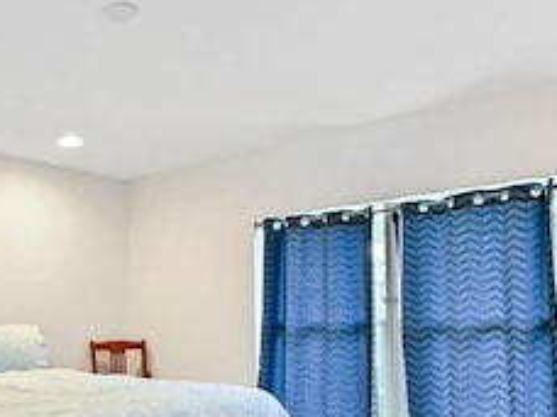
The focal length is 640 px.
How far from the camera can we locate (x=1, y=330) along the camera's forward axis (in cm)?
357

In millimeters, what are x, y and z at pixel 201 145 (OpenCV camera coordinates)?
(-547, -409, 4433)

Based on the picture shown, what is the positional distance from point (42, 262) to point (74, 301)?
0.42 meters

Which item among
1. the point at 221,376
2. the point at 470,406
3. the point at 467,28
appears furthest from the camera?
the point at 221,376

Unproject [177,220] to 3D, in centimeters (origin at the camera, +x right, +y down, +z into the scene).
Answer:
(-80, 10, 498)

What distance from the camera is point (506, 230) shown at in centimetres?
378

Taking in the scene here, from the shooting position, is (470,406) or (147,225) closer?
(470,406)

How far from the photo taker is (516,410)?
3610 mm

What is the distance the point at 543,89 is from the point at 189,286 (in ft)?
8.01

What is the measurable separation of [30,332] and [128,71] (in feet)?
5.75

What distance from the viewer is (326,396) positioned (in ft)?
13.5

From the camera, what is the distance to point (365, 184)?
429cm

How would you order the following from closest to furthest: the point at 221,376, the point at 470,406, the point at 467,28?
the point at 467,28, the point at 470,406, the point at 221,376

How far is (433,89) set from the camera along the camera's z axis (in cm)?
376

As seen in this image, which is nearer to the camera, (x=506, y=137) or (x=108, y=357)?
(x=506, y=137)

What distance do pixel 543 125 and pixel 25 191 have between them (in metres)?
3.08

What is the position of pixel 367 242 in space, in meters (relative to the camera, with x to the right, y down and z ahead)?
(0.49, 0.24, 4.20)

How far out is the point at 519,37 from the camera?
10.5ft

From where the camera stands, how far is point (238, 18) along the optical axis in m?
2.66

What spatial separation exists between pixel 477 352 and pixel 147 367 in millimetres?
2341

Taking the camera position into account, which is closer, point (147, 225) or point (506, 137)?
point (506, 137)

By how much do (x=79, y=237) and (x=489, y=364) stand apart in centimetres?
284

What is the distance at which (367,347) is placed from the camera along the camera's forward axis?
4102mm
